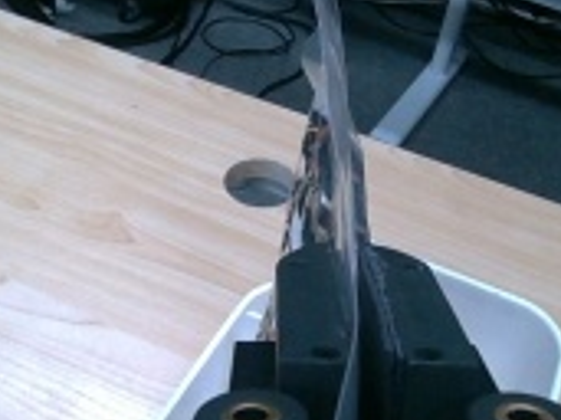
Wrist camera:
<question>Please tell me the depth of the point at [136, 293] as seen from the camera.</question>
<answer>402mm</answer>
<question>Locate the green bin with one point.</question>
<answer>Can't see any green bin</answer>
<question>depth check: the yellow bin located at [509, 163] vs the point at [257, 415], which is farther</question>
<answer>No yellow bin in view</answer>
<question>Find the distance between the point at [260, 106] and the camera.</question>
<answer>541mm</answer>
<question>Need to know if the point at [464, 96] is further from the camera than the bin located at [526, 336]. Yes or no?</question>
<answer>Yes</answer>
